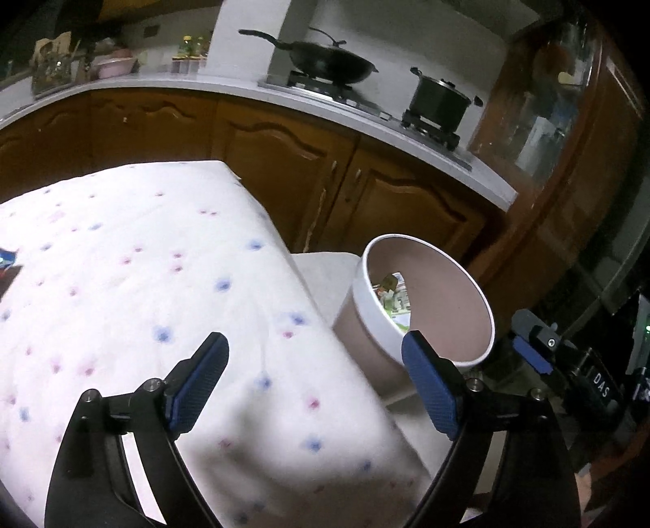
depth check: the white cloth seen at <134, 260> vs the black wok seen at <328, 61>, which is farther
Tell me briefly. The black wok is farther.
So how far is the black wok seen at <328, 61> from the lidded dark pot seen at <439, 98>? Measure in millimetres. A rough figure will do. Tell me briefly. Straight line: 398 mm.
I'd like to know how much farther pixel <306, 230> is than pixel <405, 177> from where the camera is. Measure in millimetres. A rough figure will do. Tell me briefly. Roughly 190 mm.
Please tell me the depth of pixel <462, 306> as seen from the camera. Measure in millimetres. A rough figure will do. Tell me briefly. Approximately 326 mm.
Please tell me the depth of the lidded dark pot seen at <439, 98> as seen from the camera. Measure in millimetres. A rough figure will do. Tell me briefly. It's 632 mm away.
